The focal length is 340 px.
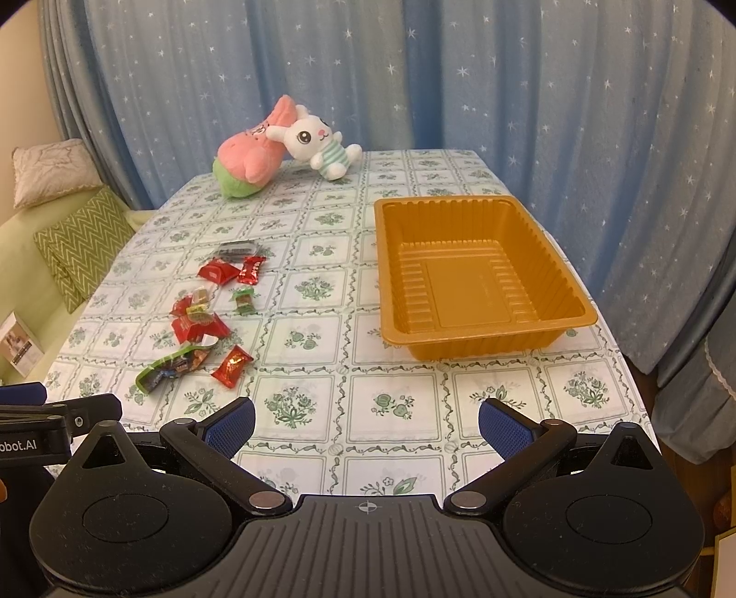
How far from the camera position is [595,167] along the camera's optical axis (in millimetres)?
708

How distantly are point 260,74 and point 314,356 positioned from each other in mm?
971

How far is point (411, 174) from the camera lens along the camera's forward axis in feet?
2.269

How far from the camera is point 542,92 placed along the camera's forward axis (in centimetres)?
66.2

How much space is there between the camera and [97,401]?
0.468 ft

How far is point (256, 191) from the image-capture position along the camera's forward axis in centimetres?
66.9

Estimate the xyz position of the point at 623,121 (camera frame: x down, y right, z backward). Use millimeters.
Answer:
(-492, 642, -575)

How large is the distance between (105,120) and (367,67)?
3.808ft

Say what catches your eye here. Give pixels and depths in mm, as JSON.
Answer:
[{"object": "empty orange tray", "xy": [571, 318], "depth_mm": 286}, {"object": "dark packet", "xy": [239, 251], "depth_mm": 500}, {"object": "white rabbit", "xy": [318, 140], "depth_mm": 630}, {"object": "small green candy", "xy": [245, 300], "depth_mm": 422}, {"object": "green packet", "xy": [173, 364], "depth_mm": 342}, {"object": "red candy", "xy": [232, 366], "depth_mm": 346}]

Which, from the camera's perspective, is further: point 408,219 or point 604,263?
point 604,263

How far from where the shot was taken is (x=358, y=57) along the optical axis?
72.5 centimetres

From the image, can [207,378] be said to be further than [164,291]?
No

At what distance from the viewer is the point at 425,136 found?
0.845 metres

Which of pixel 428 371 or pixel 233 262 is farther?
pixel 233 262

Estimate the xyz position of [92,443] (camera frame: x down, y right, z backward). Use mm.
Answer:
(32, -69, -63)

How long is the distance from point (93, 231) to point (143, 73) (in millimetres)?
642

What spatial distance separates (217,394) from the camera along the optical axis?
0.339 meters

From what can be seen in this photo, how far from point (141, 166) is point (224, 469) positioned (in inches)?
62.85
